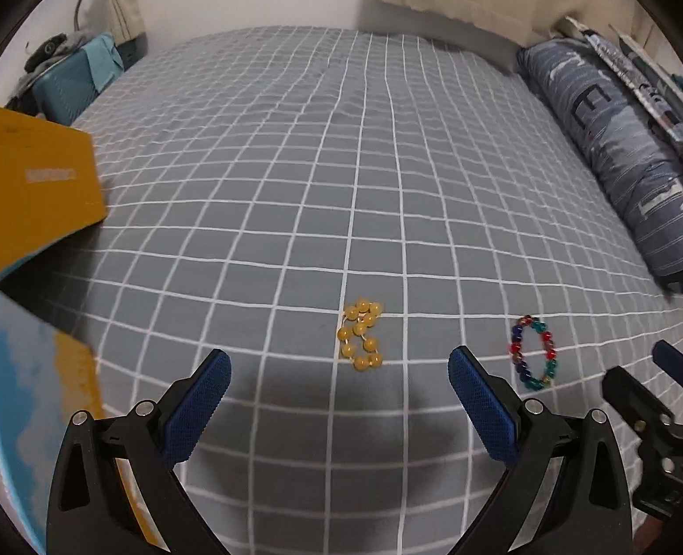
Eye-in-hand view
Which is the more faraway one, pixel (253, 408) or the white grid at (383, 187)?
the white grid at (383, 187)
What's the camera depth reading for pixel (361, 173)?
0.296 m
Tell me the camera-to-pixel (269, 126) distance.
0.345 m
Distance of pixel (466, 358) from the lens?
0.096 m
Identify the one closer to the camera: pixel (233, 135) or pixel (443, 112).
pixel (233, 135)
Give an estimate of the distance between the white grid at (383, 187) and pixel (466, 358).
0.229 m
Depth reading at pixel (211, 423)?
0.148 m
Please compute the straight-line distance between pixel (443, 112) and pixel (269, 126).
0.334 m
